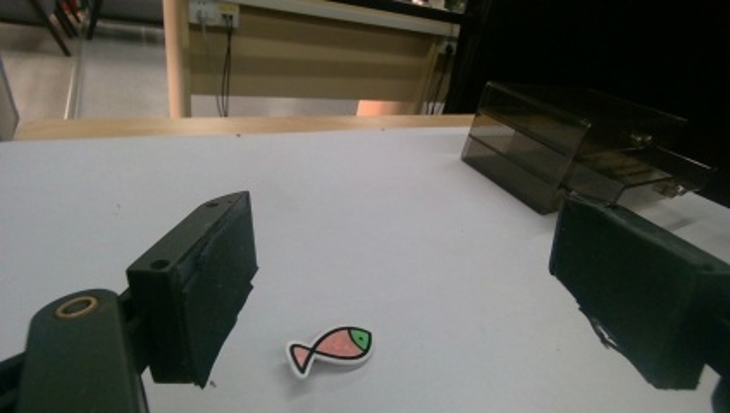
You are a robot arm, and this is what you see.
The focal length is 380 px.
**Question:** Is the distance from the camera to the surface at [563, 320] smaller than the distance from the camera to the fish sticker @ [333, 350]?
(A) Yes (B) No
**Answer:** (B)

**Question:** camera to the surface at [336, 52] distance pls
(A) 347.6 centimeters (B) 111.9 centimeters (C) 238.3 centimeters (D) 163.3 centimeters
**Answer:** (D)

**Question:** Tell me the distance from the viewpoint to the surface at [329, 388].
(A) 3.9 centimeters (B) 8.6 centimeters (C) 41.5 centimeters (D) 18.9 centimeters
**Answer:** (D)

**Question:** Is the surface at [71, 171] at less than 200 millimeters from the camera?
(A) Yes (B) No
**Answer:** (B)

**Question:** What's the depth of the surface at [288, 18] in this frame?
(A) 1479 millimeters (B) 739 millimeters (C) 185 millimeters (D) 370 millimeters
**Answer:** (A)

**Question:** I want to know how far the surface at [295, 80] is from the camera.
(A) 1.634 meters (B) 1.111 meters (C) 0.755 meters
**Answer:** (A)

